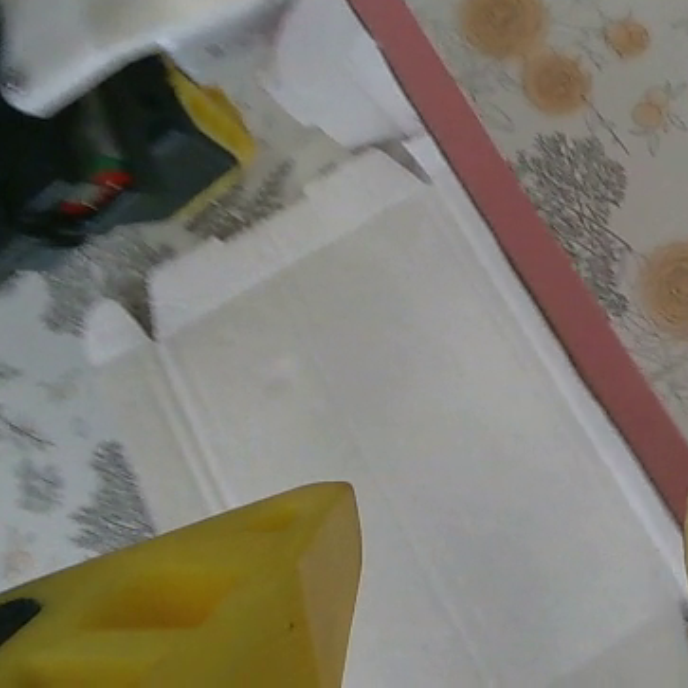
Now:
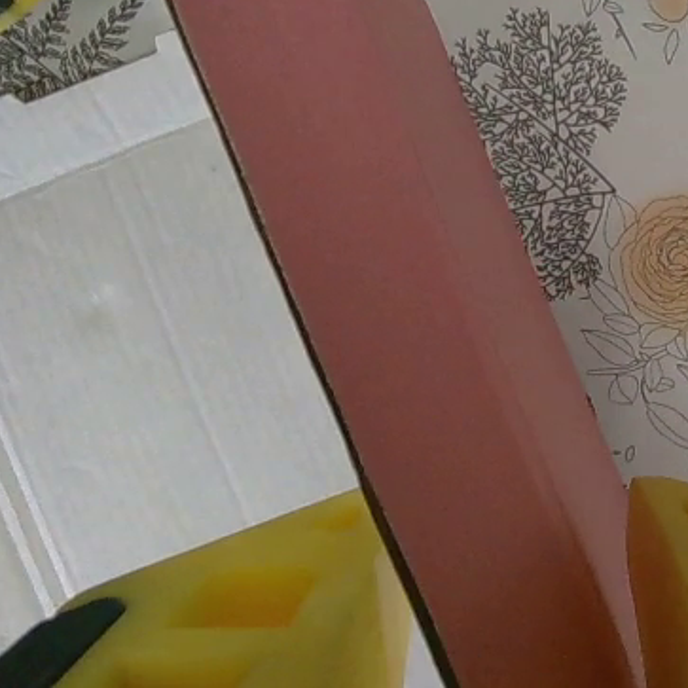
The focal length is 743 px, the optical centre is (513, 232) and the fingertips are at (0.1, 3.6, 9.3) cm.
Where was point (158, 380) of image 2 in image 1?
[324, 423]
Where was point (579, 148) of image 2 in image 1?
[598, 221]
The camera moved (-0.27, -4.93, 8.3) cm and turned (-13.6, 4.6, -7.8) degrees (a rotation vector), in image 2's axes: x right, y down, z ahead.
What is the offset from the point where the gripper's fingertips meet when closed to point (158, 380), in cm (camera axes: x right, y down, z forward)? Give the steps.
Match in image 1: (324, 423)
Lens distortion: small
With the camera's turn undone = (324, 423) rotated by (13.6, -4.6, 7.8) degrees = (253, 214)
Disparity in y = 214 - 380 = -166 px
Pixels from centre = 214 - 232 = -18 px
Depth = (focal length · move down - pixels from centre · move ahead) / disparity = (743 · (-4.93) - (-18) · 8.3) / (-166) = (-3662.99 - (-149.4)) / (-166) = -3513.59 / (-166) = 21.2 cm
Right of the camera = (x - centre x) · depth / focal length = (158 - 513) · 21.2 / 743 = -10.1 cm
Down from the camera = (y - centre y) · depth / focal length = (380 - 232) · 21.2 / 743 = 4.2 cm
From the fingertips = (right, down, depth) - fingertips = (-10.1, 4.2, 21.2) - (0.1, 3.6, 9.3) = (-10.2, 0.6, 11.9) cm
Would closing now pinch that exact spot? no
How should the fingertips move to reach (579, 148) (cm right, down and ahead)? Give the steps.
Match in image 1: (598, 221)
Lens distortion: small
With the camera's turn undone = (598, 221) rotated by (13.6, -4.6, 7.8) degrees = (553, 50)
Disparity in y = 50 - 148 = -98 px
Pixels from centre = 50 - 232 = -182 px
Depth = (focal length · move down - pixels from centre · move ahead) / disparity = (743 · (-4.93) - (-182) · 8.3) / (-98) = (-3662.99 - (-1510.6)) / (-98) = -2152.39 / (-98) = 22.0 cm
Right of the camera = (x - centre x) · depth / focal length = (579 - 513) · 22.0 / 743 = 2.0 cm
Down from the camera = (y - centre y) · depth / focal length = (148 - 232) · 22.0 / 743 = -2.5 cm
From the fingertips = (right, down, depth) - fingertips = (2.0, -2.5, 22.0) - (0.1, 3.6, 9.3) = (1.9, -6.1, 12.7) cm
Would closing now pinch that exact spot? no
